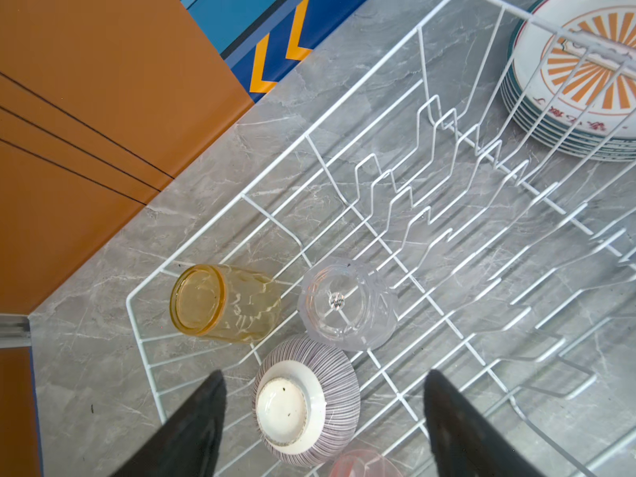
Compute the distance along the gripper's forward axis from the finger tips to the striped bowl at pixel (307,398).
About 84 mm
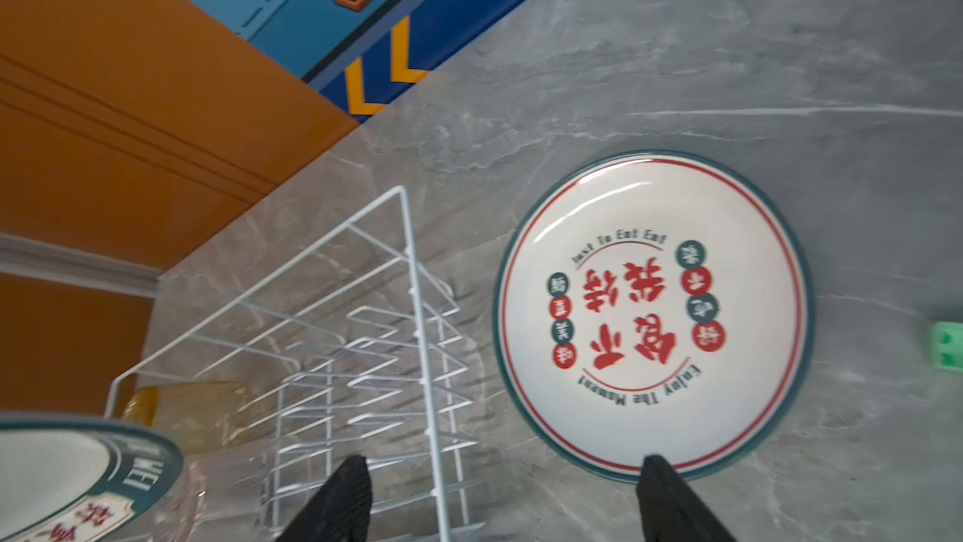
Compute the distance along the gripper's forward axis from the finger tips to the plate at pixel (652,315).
About 148 mm
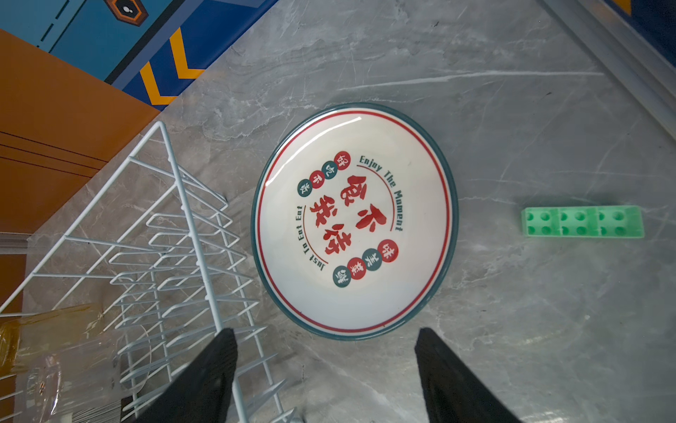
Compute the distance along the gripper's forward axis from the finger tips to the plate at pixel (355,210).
About 140 mm
